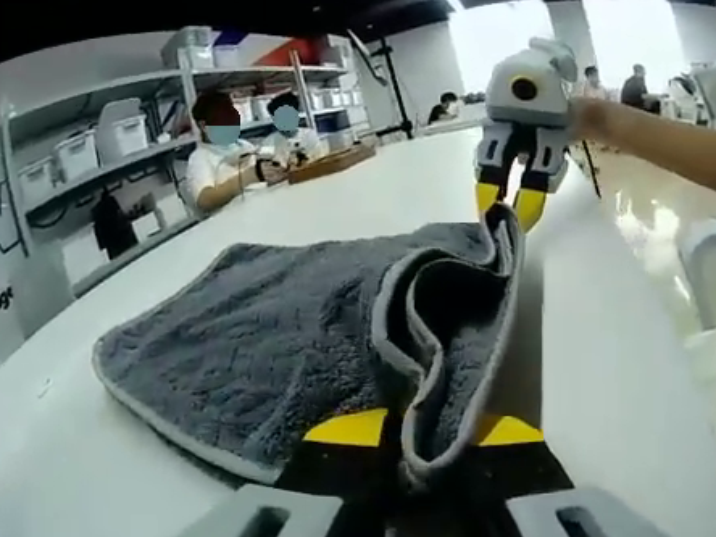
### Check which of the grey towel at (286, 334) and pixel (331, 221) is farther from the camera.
Pixel (331, 221).

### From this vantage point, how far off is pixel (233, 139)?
162.6cm.

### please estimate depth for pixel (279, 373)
17.0cm.

